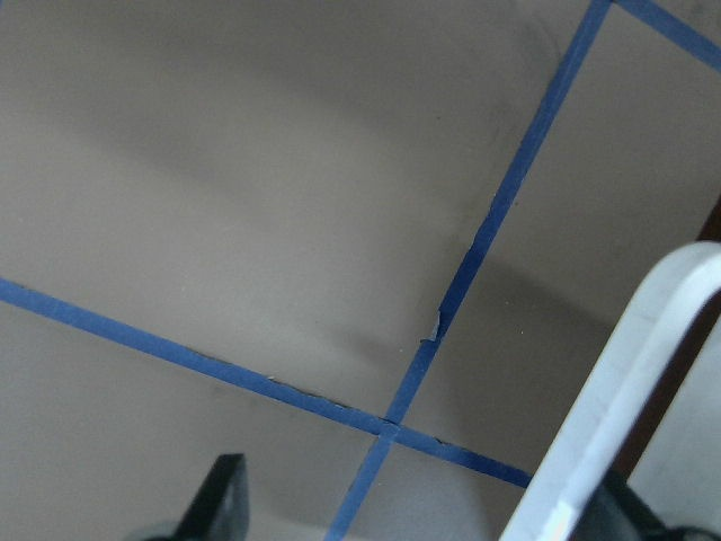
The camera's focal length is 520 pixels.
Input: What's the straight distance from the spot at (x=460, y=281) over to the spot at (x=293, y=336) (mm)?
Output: ~89 mm
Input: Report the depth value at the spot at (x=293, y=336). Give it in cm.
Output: ~26.1 cm
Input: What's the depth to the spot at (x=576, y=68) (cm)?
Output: ~25.1 cm
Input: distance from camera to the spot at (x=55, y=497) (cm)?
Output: ~26.2 cm
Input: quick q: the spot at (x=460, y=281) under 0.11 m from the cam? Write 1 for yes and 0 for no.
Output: 0
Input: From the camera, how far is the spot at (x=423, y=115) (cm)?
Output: ~24.6 cm
